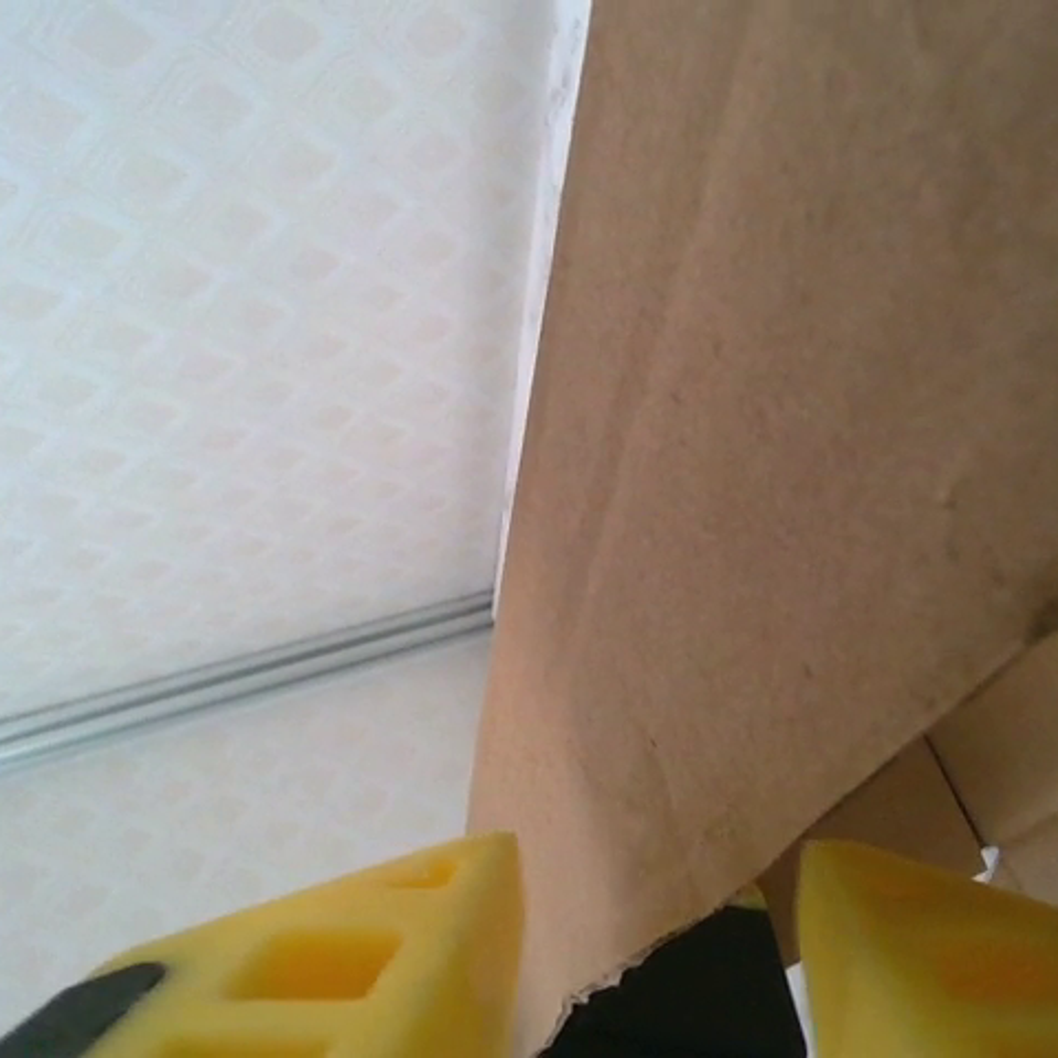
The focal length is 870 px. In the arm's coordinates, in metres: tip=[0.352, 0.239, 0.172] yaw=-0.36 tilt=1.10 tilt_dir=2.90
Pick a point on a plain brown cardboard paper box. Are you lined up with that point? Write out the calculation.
Plain brown cardboard paper box: at (935, 292)
Where the gripper would land if it went straight down: (697, 857)
Error right in the picture ≈ 0.009 m
Error up in the picture ≈ 0.062 m
Picture right, in the arm's axes = (cos(yaw), sin(yaw)) = (cos(-0.36), sin(-0.36)) = (0.936, -0.352)
Picture up, in the arm's axes = (-sin(yaw), cos(yaw)) = (0.352, 0.936)
Move = error right * picture right + error up * picture up = 0.009 * (0.936, -0.352) + 0.062 * (0.352, 0.936) = (0.030, 0.055) m
Target = tip + move = (0.352, 0.239) + (0.030, 0.055) = (0.382, 0.294) m
Length of the move = sqrt(0.030^2 + 0.055^2) = 0.063 m
Lined up (within 0.02 m)? 0.063 >= 0.02, so no
